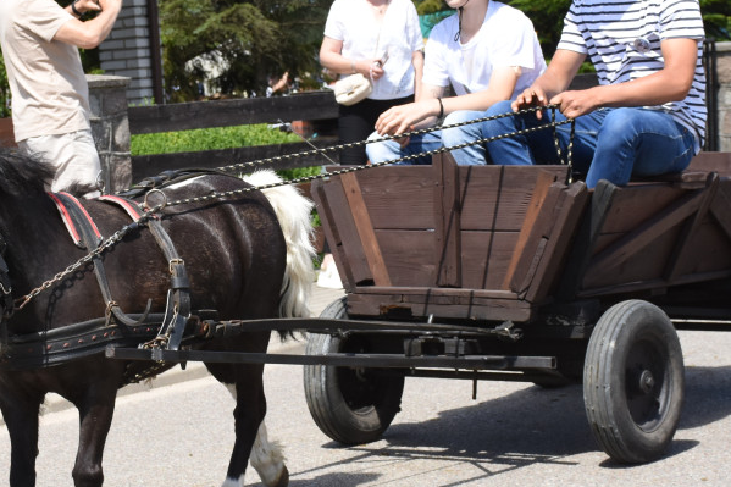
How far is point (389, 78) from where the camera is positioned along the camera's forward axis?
8.87m

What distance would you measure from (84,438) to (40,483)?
5.17ft

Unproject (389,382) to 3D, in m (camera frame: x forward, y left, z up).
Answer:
(6.71, -0.11, -0.66)

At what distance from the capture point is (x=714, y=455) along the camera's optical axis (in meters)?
6.10

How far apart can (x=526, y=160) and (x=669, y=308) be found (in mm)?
1077

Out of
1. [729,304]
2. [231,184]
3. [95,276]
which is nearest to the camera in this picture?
[95,276]

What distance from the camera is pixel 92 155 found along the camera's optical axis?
7.60 m

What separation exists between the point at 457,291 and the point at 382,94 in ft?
10.5

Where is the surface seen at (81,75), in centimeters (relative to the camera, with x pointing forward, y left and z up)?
(751, 151, 90)

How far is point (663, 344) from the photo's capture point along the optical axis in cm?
614

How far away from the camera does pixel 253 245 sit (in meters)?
5.75

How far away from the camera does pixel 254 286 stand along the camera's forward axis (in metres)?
5.77

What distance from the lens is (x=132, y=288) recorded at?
16.8 ft

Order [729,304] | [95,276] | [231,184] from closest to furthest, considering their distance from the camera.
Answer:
1. [95,276]
2. [231,184]
3. [729,304]

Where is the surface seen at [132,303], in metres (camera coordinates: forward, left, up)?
(5.12, 0.84, -0.22)

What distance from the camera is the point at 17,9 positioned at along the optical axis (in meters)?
7.14

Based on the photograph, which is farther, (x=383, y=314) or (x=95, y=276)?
(x=383, y=314)

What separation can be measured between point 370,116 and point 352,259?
112 inches

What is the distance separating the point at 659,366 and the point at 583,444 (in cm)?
57

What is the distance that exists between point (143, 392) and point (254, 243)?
2988mm

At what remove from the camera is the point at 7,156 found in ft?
15.9

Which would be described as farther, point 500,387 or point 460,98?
point 500,387
